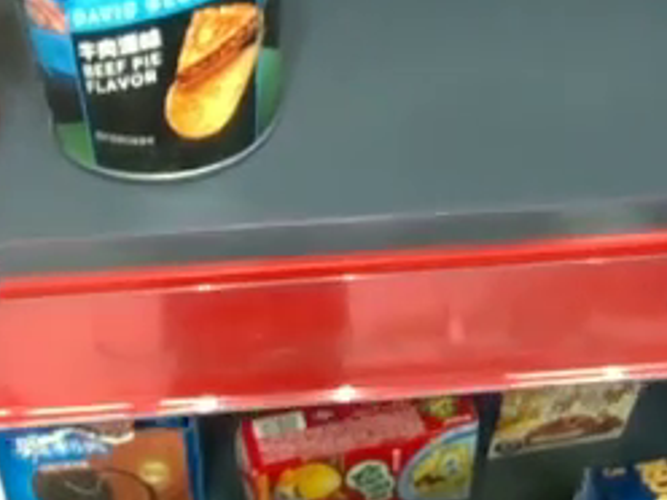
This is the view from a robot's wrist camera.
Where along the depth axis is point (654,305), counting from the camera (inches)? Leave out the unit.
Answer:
9.3
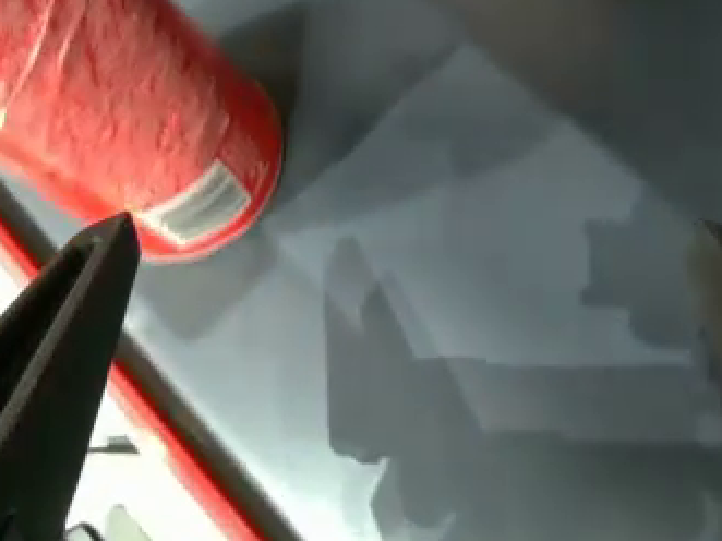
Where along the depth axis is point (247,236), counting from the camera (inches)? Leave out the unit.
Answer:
9.2
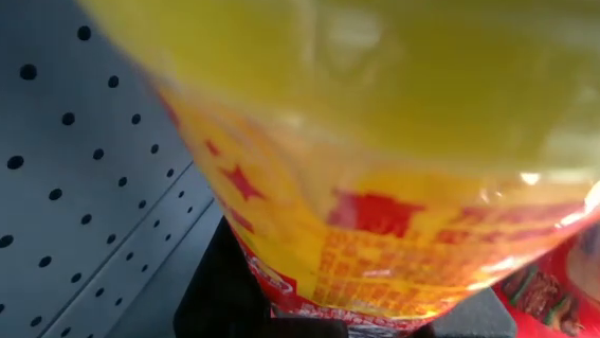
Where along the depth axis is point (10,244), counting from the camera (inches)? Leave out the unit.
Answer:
5.4
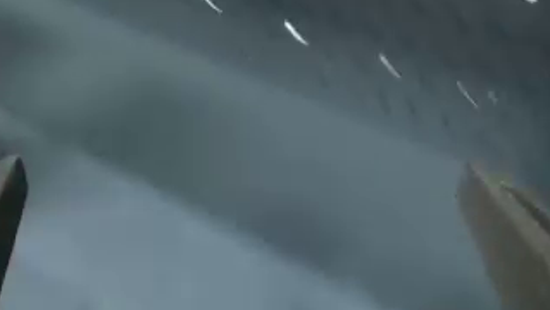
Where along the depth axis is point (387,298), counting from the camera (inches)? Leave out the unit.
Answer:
12.9
